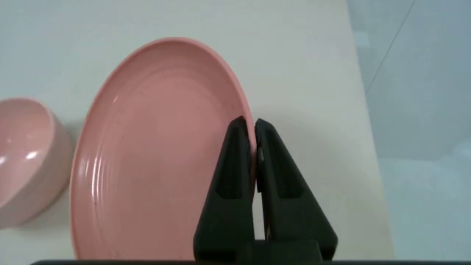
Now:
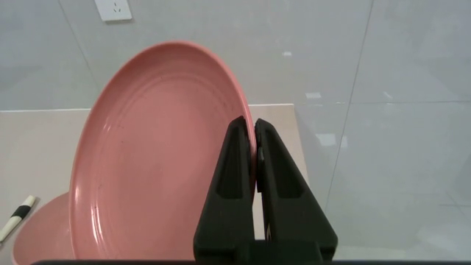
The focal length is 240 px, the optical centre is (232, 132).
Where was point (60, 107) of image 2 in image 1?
out of view
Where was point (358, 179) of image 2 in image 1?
[402, 85]
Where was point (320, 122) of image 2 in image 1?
[371, 0]
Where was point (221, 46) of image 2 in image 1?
out of view
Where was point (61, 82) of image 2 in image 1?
out of view
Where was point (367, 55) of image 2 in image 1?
out of view
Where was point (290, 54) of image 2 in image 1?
out of view
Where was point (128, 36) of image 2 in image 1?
out of view
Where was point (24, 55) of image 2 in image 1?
out of view
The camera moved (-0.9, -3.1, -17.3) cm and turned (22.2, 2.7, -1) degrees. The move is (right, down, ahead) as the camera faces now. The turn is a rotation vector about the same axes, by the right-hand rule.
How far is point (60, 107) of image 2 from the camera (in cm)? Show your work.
Same point in image 1: out of view, so can't triangulate
Depth by eye: about 82.8 cm
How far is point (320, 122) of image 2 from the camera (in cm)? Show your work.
Same point in image 1: (371, 0)
Lens distortion: small
Corrected for the turn = (371, 0) rotated by (-22.2, -2.7, 1) degrees = (343, 108)
Parallax in x = 343 - 320 = 23 px
Pixels from centre = 343 - 232 = 111 px
Depth = (focal length * move right - pixels from centre * move ahead) / parallax = (240 * (-0.9) - 111 * (-17.3)) / 23 = (-216 - (-1920.3)) / 23 = 1704.3 / 23 = 74.1 cm
